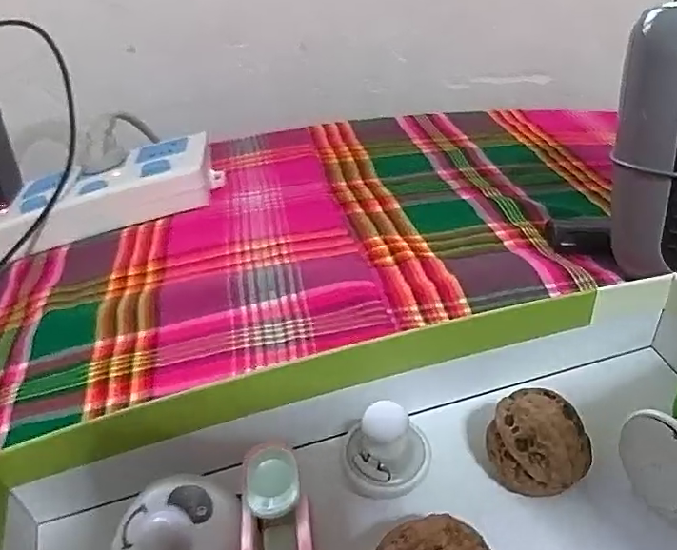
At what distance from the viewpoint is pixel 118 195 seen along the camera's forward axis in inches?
13.08

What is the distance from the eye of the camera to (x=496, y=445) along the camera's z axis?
0.510 ft

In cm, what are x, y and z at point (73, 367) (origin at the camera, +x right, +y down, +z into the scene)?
(-11.4, 3.3, 23.2)

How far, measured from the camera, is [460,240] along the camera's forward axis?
287mm

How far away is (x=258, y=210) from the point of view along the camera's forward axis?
0.34 metres

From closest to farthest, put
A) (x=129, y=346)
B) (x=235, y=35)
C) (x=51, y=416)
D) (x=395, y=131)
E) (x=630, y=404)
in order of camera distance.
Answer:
(x=630, y=404)
(x=51, y=416)
(x=129, y=346)
(x=395, y=131)
(x=235, y=35)

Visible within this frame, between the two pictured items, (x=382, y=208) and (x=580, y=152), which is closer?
(x=382, y=208)

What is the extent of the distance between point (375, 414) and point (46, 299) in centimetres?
21.6

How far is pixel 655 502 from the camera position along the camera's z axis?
144mm

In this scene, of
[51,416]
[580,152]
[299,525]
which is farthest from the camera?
[580,152]

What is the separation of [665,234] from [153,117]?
0.42 meters

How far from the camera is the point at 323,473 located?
17.0 centimetres

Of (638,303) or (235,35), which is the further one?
(235,35)

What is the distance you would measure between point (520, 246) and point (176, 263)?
6.71 inches

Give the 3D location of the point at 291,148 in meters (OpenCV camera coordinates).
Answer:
(-0.035, -0.092, 0.418)

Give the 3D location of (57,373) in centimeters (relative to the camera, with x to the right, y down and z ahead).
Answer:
(-12.1, 3.5, 23.0)

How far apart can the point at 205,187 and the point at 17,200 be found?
0.14m

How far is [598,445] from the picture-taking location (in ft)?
0.55

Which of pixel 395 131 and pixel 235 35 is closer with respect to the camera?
pixel 395 131

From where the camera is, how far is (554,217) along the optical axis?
12.00 inches

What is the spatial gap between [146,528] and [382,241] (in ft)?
0.62

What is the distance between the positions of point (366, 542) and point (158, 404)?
0.07 metres

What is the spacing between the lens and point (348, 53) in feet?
1.61
